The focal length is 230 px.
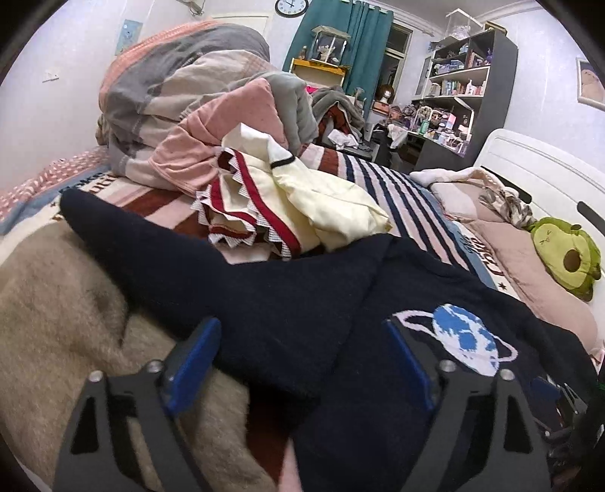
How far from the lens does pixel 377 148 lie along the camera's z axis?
2.363 m

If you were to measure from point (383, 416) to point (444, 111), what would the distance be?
101.84 inches

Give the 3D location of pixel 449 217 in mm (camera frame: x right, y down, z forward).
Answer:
(591, -150, 782)

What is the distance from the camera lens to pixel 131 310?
0.364 ft

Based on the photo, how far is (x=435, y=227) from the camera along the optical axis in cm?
64.6

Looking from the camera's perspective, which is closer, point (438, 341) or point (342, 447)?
point (342, 447)

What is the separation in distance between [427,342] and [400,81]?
127.95 inches

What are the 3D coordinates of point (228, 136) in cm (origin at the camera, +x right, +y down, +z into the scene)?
(-12.7, -20.6, 35.2)

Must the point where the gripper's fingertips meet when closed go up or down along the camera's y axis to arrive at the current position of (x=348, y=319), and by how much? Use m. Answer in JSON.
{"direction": "down", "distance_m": 0.026}

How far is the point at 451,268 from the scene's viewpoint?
0.390 metres

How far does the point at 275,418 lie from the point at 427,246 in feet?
1.687

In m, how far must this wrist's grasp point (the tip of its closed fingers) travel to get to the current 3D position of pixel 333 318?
0.078

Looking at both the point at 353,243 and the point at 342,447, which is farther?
the point at 353,243

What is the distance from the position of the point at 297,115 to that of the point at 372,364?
47.3 centimetres

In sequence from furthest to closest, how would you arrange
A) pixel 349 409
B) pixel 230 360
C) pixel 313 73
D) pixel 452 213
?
pixel 313 73, pixel 452 213, pixel 349 409, pixel 230 360

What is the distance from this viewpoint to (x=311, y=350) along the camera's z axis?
0.161 metres

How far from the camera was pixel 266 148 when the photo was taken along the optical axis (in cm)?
33.3

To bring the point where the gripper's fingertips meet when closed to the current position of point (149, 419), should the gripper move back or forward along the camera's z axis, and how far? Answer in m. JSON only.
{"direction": "back", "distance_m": 0.089}

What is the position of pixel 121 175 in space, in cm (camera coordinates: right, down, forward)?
(-41.9, -18.5, 39.6)

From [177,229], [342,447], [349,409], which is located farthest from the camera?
[177,229]

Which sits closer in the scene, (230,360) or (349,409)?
(230,360)

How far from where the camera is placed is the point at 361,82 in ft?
7.060

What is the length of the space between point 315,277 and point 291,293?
0.043 m

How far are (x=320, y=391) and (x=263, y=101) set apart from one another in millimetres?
428

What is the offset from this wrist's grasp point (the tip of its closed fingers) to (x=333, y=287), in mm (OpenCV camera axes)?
(34, -2, 105)

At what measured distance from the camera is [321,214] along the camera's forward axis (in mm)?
284

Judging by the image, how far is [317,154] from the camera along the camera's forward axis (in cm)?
98.0
